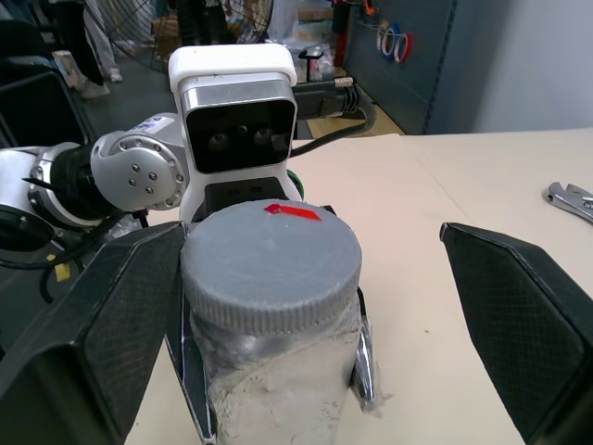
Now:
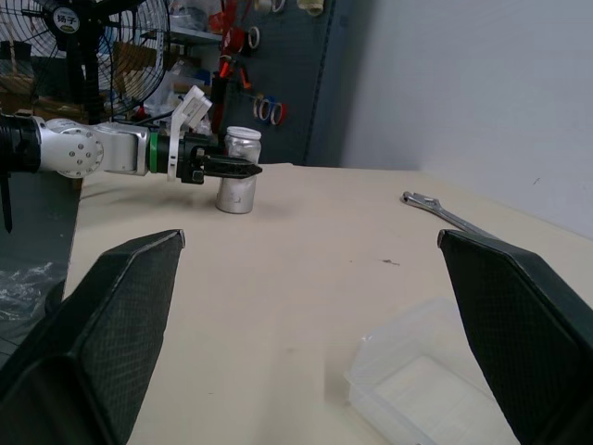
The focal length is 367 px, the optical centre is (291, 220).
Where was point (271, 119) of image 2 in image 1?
[395, 54]
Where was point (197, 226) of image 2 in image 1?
hidden
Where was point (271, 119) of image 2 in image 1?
[394, 54]
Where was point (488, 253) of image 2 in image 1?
on the gripper
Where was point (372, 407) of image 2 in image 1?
out of view
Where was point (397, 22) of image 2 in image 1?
out of view
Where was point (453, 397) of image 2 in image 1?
out of view
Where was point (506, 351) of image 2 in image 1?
on the gripper
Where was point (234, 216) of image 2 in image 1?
hidden
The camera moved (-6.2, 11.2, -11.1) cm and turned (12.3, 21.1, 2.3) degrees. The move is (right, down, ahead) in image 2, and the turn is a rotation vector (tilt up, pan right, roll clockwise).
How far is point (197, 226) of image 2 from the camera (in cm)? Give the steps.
In image 1: hidden, so can't triangulate
Depth by eye: about 44.0 cm
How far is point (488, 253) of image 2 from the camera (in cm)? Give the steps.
In image 1: it moves with the camera, so can't triangulate
Depth by eye: about 7.8 cm
